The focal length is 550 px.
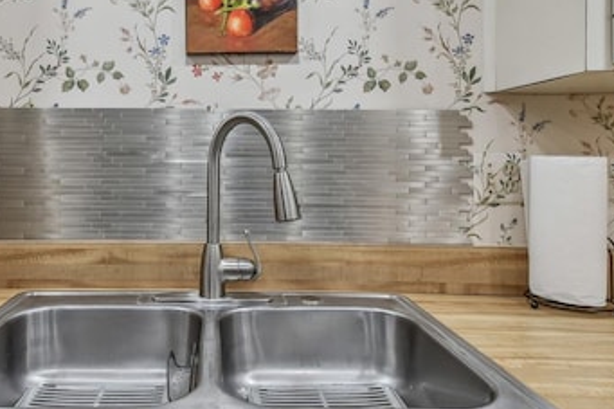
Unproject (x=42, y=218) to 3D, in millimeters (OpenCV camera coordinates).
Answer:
(-638, 37, 1243)

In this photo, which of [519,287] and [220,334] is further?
[519,287]

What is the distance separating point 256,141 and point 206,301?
395 mm

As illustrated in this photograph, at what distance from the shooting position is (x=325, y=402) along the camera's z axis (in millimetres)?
1117

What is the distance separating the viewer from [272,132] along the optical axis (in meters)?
1.12

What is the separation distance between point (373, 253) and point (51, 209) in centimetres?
78

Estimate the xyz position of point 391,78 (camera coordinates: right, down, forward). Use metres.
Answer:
(0.20, -0.31, 1.37)

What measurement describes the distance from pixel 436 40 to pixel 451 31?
40mm

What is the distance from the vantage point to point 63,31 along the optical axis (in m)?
1.23

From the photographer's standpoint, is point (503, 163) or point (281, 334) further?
point (503, 163)

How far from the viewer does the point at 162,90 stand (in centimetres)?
128

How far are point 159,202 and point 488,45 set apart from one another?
877mm

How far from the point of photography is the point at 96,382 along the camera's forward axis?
1123 mm

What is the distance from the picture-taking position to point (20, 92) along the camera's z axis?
1.22 m

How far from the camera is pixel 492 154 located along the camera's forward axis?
1.42m

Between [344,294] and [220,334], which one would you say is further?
[344,294]

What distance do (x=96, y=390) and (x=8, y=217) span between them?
470 millimetres

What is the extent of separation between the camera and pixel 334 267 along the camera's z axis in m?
1.34

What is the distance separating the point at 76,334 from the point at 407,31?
1.04m

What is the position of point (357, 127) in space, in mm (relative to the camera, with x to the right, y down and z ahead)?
(113, -189, 1351)

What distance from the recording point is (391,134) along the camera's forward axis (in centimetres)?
137
